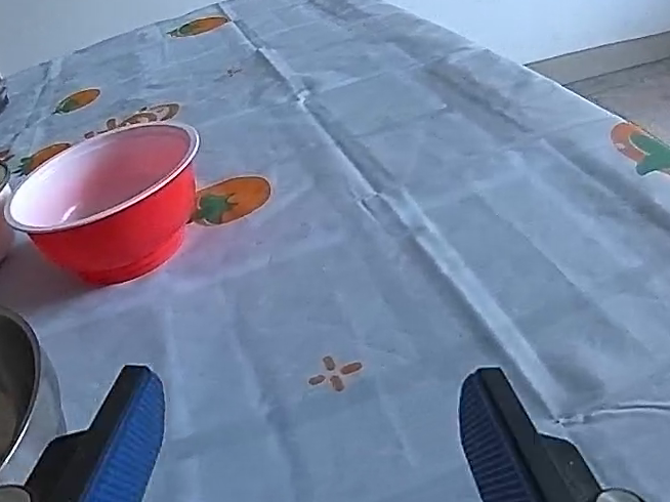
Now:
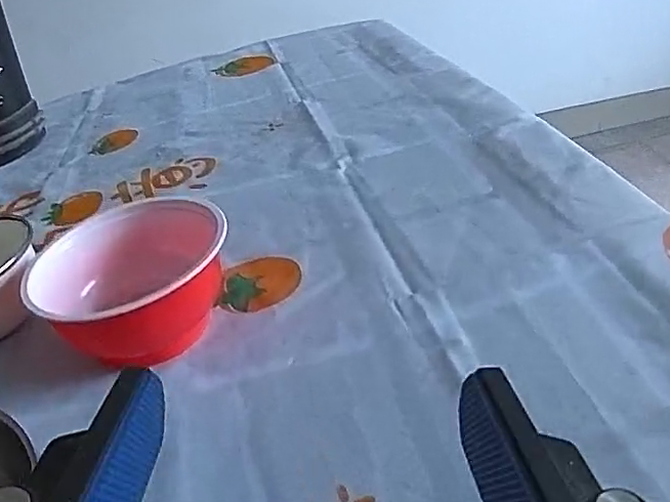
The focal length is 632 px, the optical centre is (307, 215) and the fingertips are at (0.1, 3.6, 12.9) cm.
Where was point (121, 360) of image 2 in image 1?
[105, 275]
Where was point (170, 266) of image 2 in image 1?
[147, 178]
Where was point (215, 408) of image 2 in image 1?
[199, 306]
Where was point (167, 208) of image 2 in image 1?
[140, 132]
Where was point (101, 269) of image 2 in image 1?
[81, 189]
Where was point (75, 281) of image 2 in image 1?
[55, 200]
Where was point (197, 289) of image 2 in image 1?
[174, 197]
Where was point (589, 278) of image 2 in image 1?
[545, 169]
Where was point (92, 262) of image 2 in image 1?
[72, 182]
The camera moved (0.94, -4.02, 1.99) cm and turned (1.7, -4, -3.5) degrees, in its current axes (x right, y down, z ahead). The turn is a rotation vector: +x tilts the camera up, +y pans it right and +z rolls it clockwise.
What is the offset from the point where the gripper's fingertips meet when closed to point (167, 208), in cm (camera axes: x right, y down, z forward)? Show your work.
Match in image 1: (140, 132)
Lens distortion: small
Without the rotation = (140, 132) rotated by (-1.7, 4, 3.5) degrees = (192, 144)
Shift in y = 144 - 208 = -64 px
Pixels from centre = 144 - 215 = -71 px
Depth = (focal length * move down - pixels from centre * move ahead) / shift = (632 * (-4.02) - (-71) * 1.99) / (-64) = (-2540.64 - (-141.29)) / (-64) = -2399.35 / (-64) = 37.5 cm
Right of the camera: about -8.5 cm
Down from the camera: about -0.4 cm
Offset = (right, down, depth) - fingertips = (-8.5, -0.4, 37.5) - (0.1, 3.6, 12.9) = (-8.6, -4.0, 24.6) cm
If I closed now, would that point be between the fingertips? no
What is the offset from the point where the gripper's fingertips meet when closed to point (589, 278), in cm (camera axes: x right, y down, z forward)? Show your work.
Match in image 1: (545, 169)
Lens distortion: too large to triangulate
Depth: about 31.0 cm
Right of the camera: about 15.0 cm
Down from the camera: about 3.3 cm
Offset = (right, down, depth) - fingertips = (15.0, 3.3, 31.0) - (0.1, 3.6, 12.9) = (14.9, -0.3, 18.1) cm
If I closed now, would that point be between the fingertips? no
